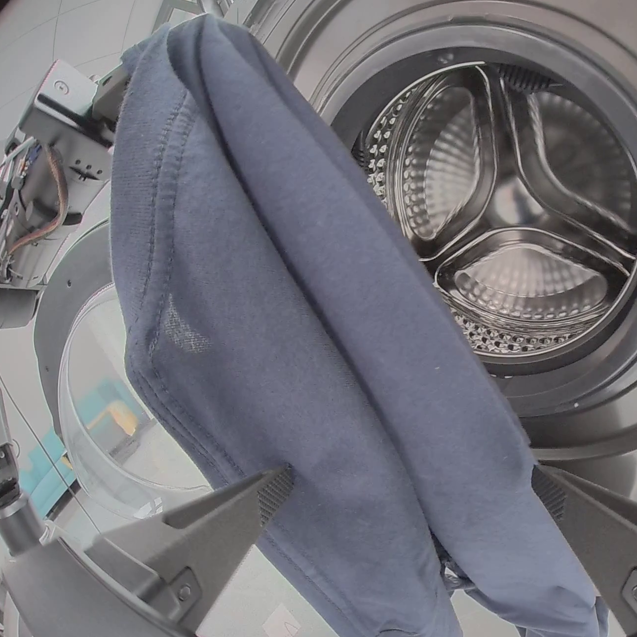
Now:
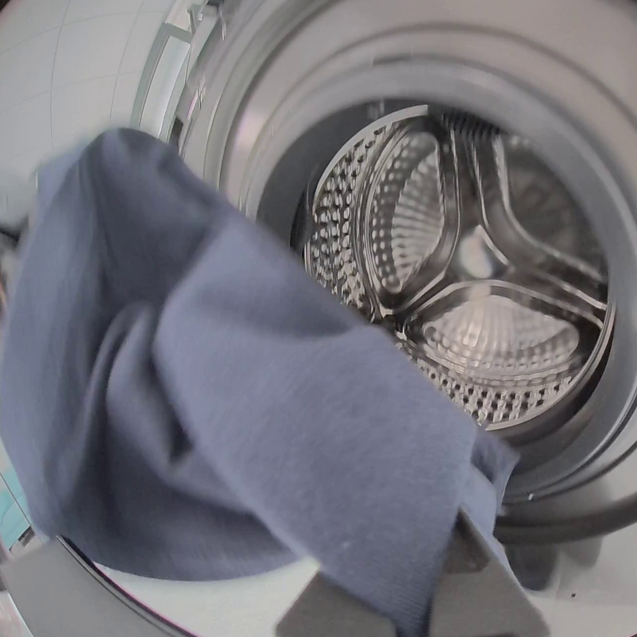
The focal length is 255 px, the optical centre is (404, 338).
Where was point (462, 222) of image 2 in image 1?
[498, 172]
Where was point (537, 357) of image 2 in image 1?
[565, 306]
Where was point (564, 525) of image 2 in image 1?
[601, 444]
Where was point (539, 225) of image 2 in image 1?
[571, 178]
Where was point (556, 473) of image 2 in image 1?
[599, 380]
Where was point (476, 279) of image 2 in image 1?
[510, 226]
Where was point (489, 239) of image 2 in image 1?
[524, 188]
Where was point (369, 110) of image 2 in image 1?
[444, 54]
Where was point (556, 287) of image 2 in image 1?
[587, 236]
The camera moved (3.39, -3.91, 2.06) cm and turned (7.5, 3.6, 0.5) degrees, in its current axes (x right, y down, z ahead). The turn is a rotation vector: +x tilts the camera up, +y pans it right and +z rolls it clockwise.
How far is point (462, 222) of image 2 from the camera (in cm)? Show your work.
In image 1: (498, 172)
Lens distortion: too large to triangulate
Depth ≈ 36.5 cm
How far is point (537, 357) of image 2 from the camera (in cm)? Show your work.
In image 1: (565, 306)
Lens distortion: too large to triangulate
Depth ≈ 41.9 cm
